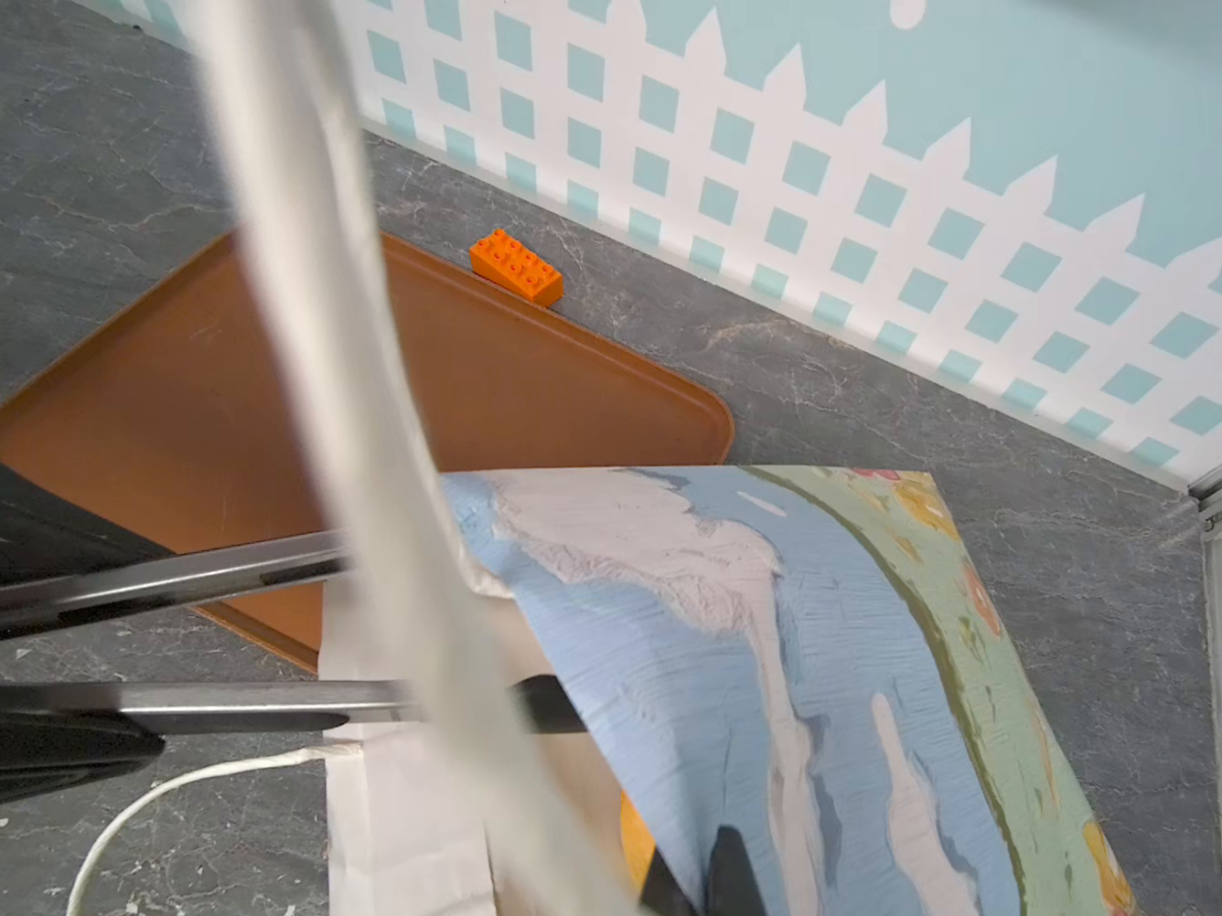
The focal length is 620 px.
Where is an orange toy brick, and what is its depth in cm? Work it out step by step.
Location: (506, 260)
Opposite edges: (477, 243), (556, 299)
Span in pixels = √((556 − 477)² + (299 − 243)²) = 97 px
True span ≈ 6.9 cm
Depth = focal length × true span ÷ span in pixels = 620 × 6.9 ÷ 97 = 44.1 cm
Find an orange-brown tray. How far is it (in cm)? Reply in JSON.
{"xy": [152, 428], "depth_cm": 36.2}
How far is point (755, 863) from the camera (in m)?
0.09
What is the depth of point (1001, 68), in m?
0.37
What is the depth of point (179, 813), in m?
0.29
